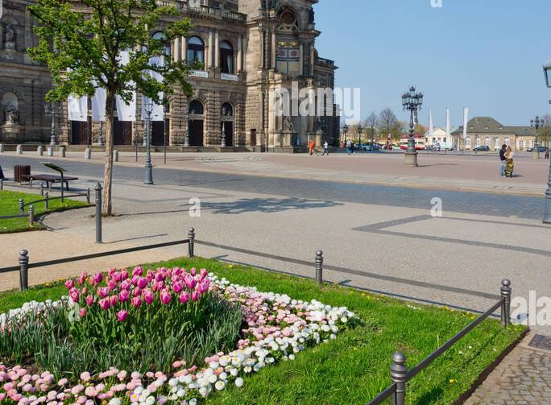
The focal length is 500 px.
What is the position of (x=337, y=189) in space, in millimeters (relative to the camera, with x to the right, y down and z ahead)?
(2684, -595, 21207)

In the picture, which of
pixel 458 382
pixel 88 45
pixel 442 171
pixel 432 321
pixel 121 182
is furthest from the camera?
pixel 442 171

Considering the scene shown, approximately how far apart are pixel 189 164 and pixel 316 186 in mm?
16939

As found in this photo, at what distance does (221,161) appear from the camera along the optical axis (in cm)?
4249

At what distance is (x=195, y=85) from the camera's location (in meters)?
61.7

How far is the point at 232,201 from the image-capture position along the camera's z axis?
54.5ft

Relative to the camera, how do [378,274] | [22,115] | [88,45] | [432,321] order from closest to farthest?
1. [432,321]
2. [378,274]
3. [88,45]
4. [22,115]

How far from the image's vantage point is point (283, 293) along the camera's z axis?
691cm

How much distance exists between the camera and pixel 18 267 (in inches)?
268

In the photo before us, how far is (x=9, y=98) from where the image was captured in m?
54.4

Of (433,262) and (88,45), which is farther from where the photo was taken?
(88,45)

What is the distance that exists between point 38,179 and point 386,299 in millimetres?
14007

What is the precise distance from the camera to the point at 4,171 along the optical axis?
92.0 feet

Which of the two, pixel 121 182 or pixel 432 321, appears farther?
pixel 121 182

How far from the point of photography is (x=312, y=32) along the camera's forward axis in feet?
225

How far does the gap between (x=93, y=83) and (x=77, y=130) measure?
49.3 m

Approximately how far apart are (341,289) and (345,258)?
77.8 inches

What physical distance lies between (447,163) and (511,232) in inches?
1309

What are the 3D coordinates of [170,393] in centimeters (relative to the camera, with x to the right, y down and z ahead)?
(-84, 153, 441)

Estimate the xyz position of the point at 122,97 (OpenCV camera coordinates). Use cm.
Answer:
(-408, -287, 1369)

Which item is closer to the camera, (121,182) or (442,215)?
(442,215)

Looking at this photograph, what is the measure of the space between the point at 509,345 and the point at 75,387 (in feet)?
13.3

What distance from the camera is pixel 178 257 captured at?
8.97 meters
